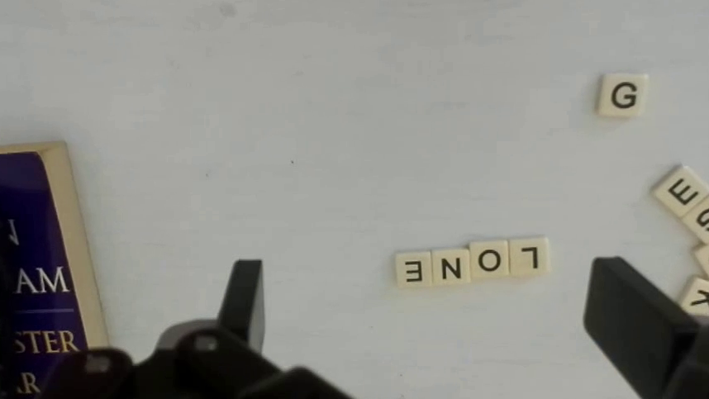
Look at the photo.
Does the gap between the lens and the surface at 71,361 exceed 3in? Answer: Yes.
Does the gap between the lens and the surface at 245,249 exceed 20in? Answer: No.
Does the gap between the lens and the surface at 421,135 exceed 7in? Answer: Yes.
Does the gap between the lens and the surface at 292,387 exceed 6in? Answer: No.
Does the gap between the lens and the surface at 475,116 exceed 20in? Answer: No.
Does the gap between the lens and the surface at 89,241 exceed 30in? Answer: No.
